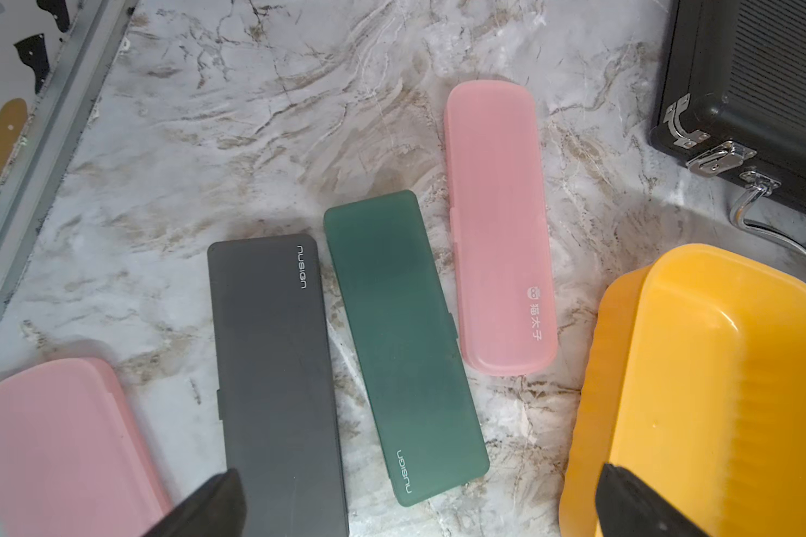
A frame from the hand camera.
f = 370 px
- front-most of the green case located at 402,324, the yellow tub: the green case
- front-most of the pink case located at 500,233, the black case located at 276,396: the black case
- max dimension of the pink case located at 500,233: 22 centimeters
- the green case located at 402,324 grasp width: 7 centimeters
